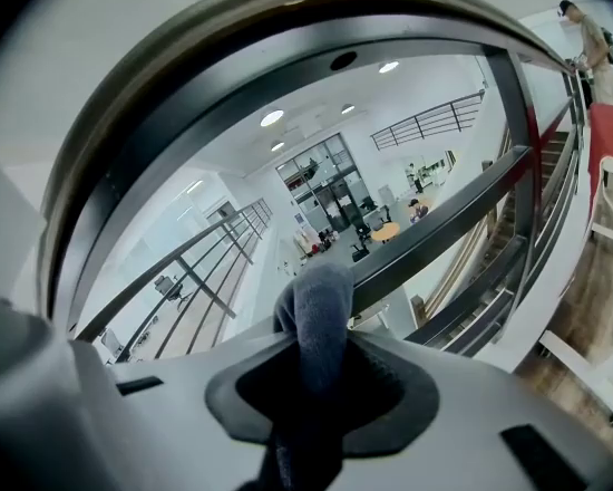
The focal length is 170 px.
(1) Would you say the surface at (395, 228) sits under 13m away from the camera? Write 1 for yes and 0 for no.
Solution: 1
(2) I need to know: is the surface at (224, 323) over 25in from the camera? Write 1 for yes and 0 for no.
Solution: 1
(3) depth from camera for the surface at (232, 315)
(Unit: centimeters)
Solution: Roughly 172.8cm.
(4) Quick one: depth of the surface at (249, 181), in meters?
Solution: 7.465m, roughly.
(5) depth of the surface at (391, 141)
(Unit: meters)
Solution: Approximately 6.224m.
